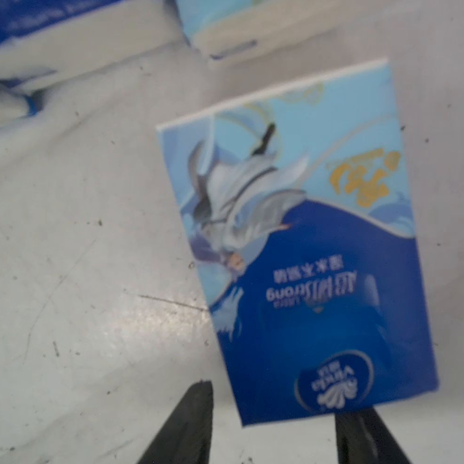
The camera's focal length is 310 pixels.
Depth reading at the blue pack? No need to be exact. approximately 7 cm
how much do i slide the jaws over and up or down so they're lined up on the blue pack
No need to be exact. right 0 cm, then up 5 cm
